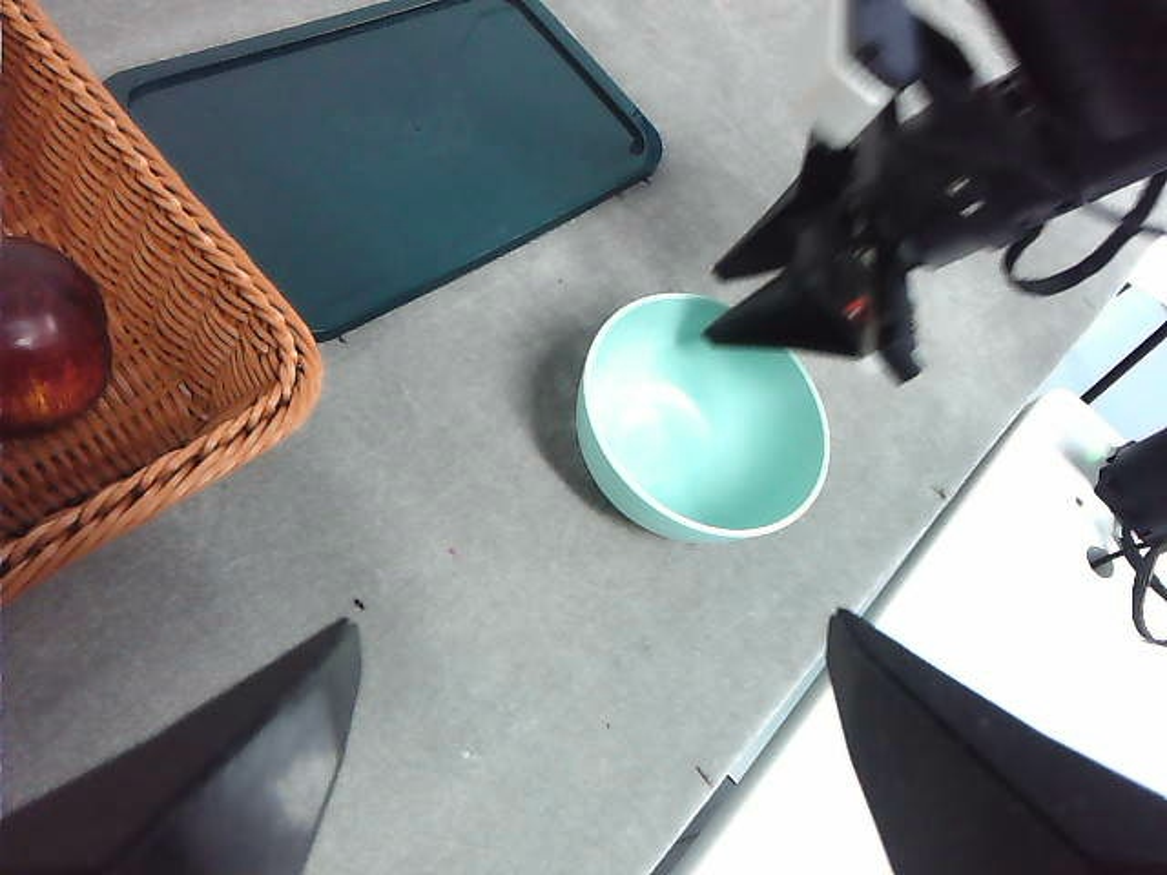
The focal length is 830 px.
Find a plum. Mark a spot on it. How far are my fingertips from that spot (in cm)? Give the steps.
Where the fingertips would meet: at (603, 637), depth ≈ 12.3 cm
Plum: at (48, 332), depth ≈ 27.0 cm
Forward = object depth - fingertip depth = 27.0 - 12.3 = 14.7 cm
Right of the fingertips ≈ -17.9 cm
Down from the fingertips ≈ -6.4 cm
Straight-line distance = √(forward² + right² + down²) = √(14.7² + (-17.9)² + (-6.4)²) = 24.0 cm
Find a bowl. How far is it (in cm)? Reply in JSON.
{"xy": [702, 420], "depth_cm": 43.0}
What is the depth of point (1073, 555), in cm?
48.3
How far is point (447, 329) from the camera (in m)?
0.399
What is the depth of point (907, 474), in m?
0.465
